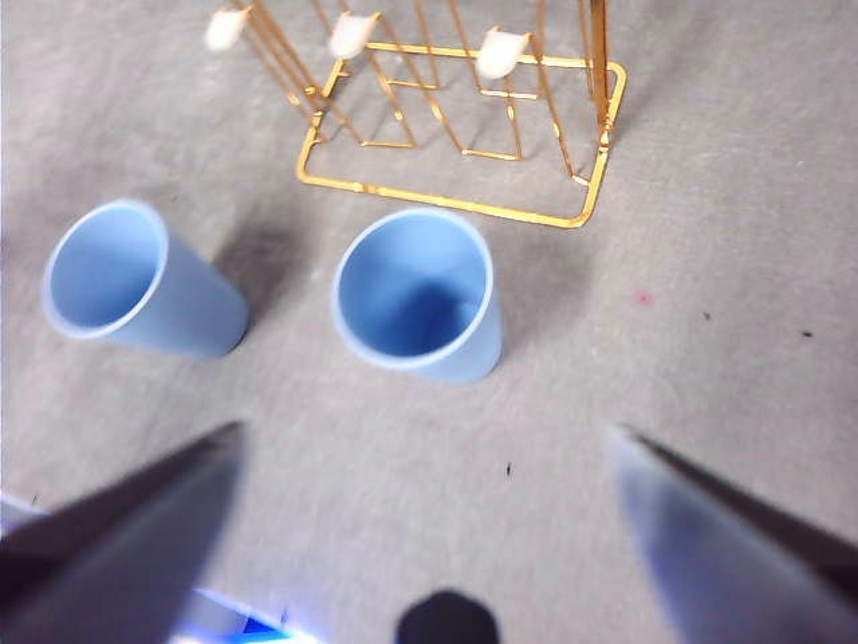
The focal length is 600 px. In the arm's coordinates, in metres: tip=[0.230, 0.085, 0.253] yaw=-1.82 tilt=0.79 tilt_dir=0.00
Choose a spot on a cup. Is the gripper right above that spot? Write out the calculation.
Cup: pixel (124, 282)
Going straight down, the gripper lands at: (535, 520)
Error right in the image ≈ -0.260 m
Error up in the image ≈ 0.149 m
Image right, in the arm's axes = (cos(yaw), sin(yaw)) = (cos(-1.82), sin(-1.82)) = (-0.247, -0.969)
Image up, in the arm's axes = (-sin(yaw), cos(yaw)) = (0.969, -0.247)
Move = error right × image right + error up × image up = -0.260 × (-0.247, -0.969) + 0.149 × (0.969, -0.247) = (0.209, 0.215) m
New position = tip + move = (0.230, 0.085) + (0.209, 0.215) = (0.439, 0.300) m
Length of the move = √(0.209² + 0.215²) = 0.300 m
Lined up (within 0.02 m)? 0.300 ≥ 0.02, so no
